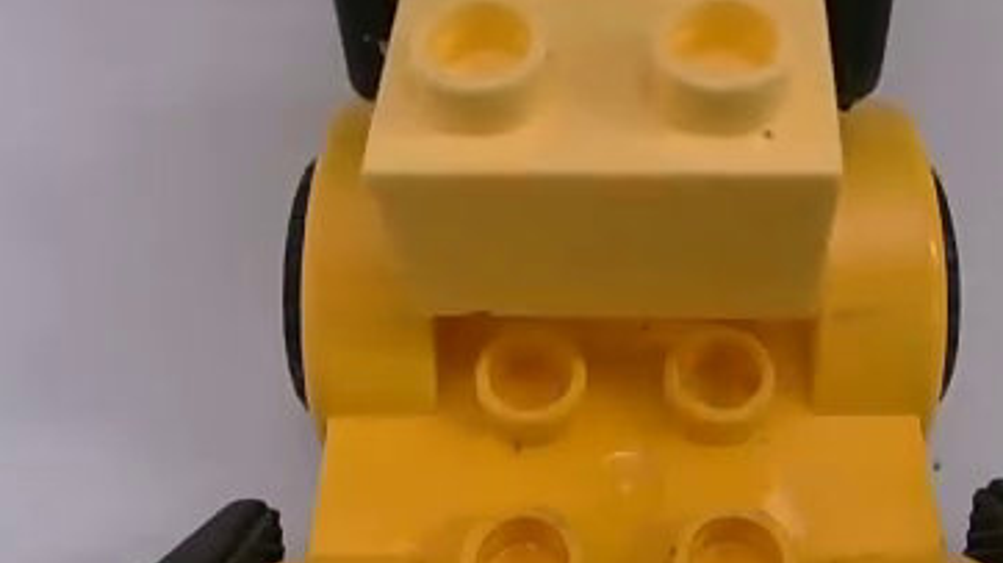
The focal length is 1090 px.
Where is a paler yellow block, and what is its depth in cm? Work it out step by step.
Location: (610, 239)
Opposite edges: (380, 80), (832, 80)
Size in pixels = 832 - 380 = 452 px
Real size: about 3.1 cm
Depth = focal length * real size / size in pixels = 1090 * 3.1 / 452 = 7.5 cm
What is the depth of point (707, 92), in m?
0.07
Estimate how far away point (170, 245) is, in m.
0.13
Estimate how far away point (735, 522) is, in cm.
8.3
